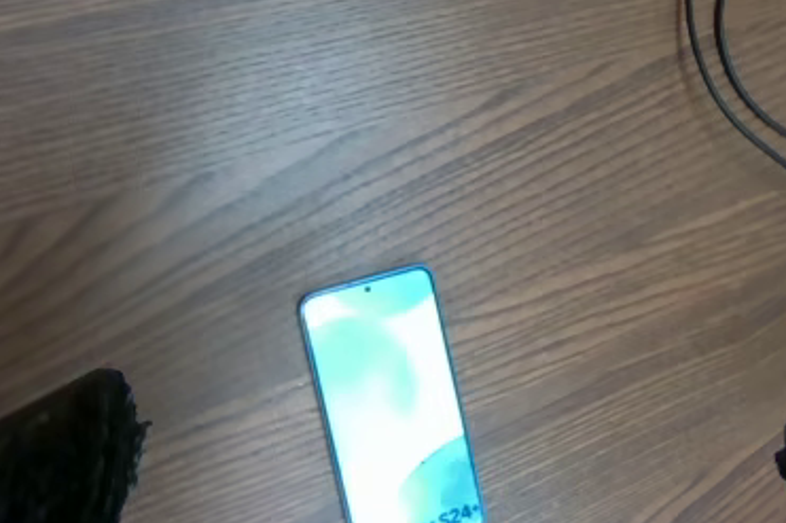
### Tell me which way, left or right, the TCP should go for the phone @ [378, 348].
left

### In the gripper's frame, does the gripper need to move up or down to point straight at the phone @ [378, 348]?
down

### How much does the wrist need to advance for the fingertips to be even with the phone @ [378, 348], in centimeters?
22

